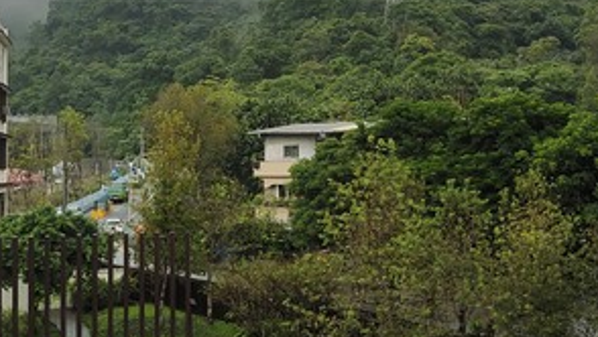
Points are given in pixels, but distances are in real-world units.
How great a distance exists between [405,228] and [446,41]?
149 ft

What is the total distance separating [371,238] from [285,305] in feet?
10.3

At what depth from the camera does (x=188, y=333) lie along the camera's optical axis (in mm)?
18520

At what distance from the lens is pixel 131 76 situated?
237 ft

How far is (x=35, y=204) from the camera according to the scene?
45594 mm

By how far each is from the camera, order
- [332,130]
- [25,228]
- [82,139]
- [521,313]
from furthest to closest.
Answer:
[82,139] → [332,130] → [25,228] → [521,313]

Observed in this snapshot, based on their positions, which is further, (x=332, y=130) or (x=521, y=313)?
(x=332, y=130)

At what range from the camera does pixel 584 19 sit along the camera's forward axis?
6439 centimetres

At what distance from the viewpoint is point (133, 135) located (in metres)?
60.7

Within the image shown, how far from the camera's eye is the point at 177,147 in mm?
32508

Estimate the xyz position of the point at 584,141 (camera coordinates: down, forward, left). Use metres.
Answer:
(-0.63, 20.58, -6.47)

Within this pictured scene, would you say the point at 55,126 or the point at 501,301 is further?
the point at 55,126

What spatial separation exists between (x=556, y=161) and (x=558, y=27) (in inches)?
1894

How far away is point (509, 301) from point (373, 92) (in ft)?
113

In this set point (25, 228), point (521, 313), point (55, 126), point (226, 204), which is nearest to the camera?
point (521, 313)

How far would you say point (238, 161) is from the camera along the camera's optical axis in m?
46.7

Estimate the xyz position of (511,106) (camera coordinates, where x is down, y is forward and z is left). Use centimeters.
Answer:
(-171, 2487, -583)

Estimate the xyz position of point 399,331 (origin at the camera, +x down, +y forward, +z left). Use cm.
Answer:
(315, 1769, -194)

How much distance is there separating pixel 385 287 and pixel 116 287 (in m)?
9.67

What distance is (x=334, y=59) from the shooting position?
204 ft

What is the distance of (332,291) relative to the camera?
63.9 ft

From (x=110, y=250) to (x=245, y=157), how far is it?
27.9 m

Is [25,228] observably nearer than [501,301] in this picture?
No
